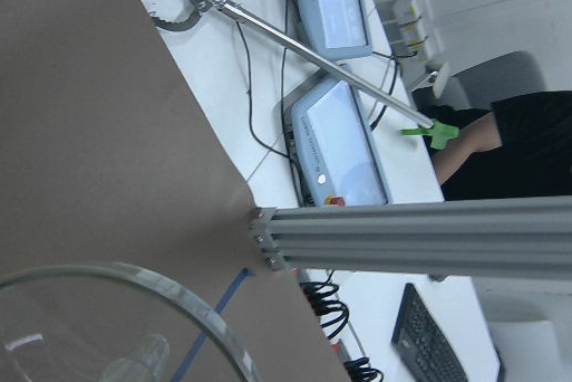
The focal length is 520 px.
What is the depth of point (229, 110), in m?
0.697
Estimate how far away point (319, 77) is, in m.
0.875
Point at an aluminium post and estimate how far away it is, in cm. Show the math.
Pixel: (429, 235)
Edge pixels: (420, 204), (420, 273)
Apparent size = 273 - 204 = 69 px
Actual size: about 6.2 cm
Depth = focal length * actual size / apparent size = 520 * 6.2 / 69 = 46.7 cm
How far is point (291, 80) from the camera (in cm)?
81.3
